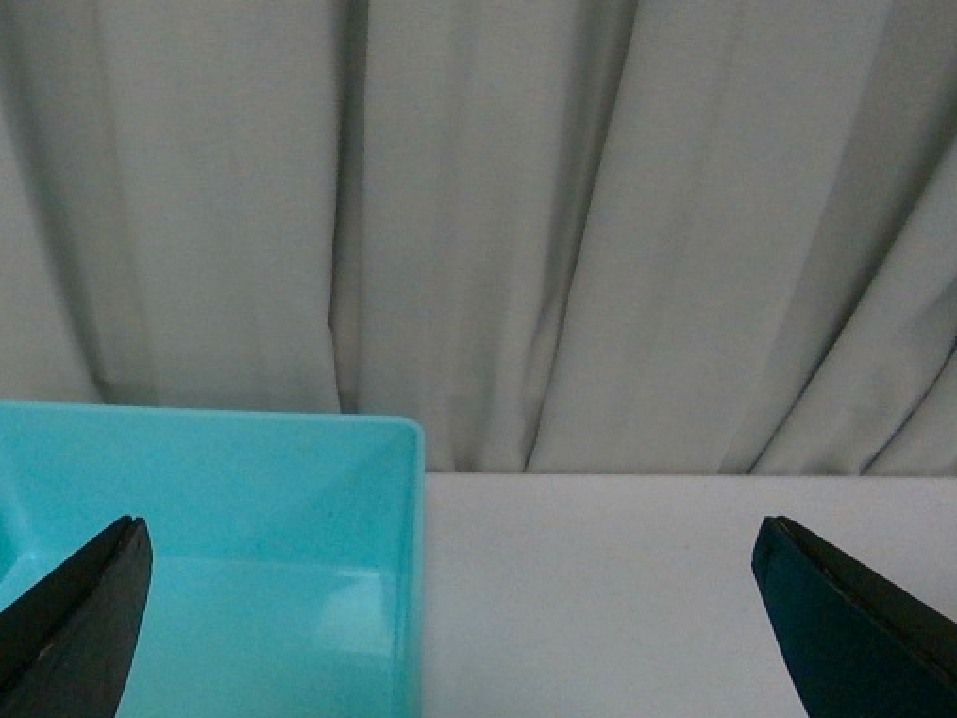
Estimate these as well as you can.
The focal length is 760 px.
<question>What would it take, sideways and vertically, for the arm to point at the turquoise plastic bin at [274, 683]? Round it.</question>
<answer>I'd say 6 cm to the left and 25 cm down.</answer>
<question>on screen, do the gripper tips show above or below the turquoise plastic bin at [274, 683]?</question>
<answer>In the camera image, the gripper tips are above the turquoise plastic bin at [274, 683].</answer>
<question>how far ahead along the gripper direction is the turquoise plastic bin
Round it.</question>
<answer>The turquoise plastic bin: 17 cm.</answer>
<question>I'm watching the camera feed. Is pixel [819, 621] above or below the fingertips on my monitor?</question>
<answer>Pixel [819, 621] appears below the fingertips in the image.</answer>
